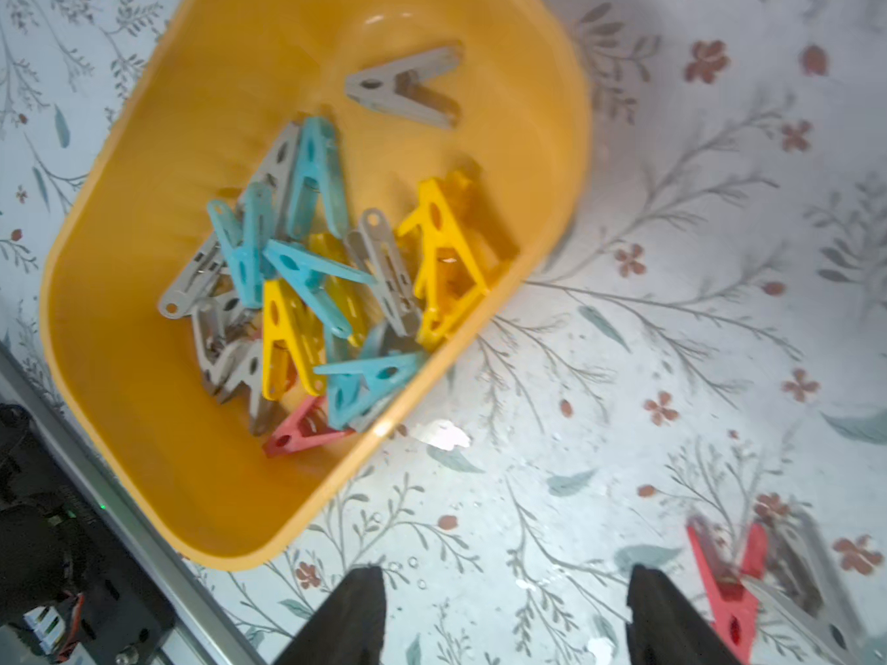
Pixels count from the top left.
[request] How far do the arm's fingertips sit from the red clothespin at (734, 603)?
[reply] approximately 13.9cm
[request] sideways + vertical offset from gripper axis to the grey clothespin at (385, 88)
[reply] 5.7cm left, 9.7cm up
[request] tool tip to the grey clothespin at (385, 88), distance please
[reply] approximately 20.4cm
